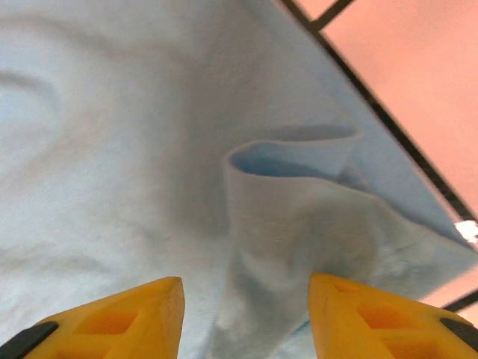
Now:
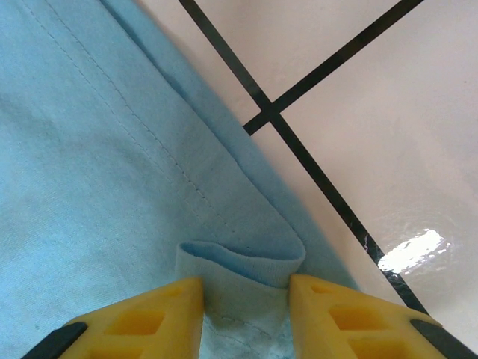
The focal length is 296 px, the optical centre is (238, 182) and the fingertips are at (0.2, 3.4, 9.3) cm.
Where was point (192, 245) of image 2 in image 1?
[244, 154]
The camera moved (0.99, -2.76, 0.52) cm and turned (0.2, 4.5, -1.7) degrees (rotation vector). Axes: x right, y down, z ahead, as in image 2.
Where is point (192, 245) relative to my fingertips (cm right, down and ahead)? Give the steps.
In image 1: (244, 154)
Lens distortion: small
With the camera's turn undone = (244, 154) rotated by (-0.2, -4.5, 1.7) degrees = (222, 155)
Parallax in y = 155 - 245 = -90 px
Pixels from centre = 155 - 182 = -27 px
Depth = (focal length * move down - pixels from centre * move ahead) / parallax = (296 * (-2.76) - (-27) * 0.52) / (-90) = (-816.96 - (-14.04)) / (-90) = -802.92 / (-90) = 8.9 cm
Right of the camera = (x - centre x) * depth / focal length = (192 - 238) * 8.9 / 296 = -1.4 cm
Down from the camera = (y - centre y) * depth / focal length = (245 - 182) * 8.9 / 296 = 1.9 cm
From the fingertips = (right, down, depth) - fingertips = (-1.4, 1.9, 8.9) - (0.2, 3.4, 9.3) = (-1.6, -1.5, -0.4) cm
Would the fingertips close on that exact spot? maybe
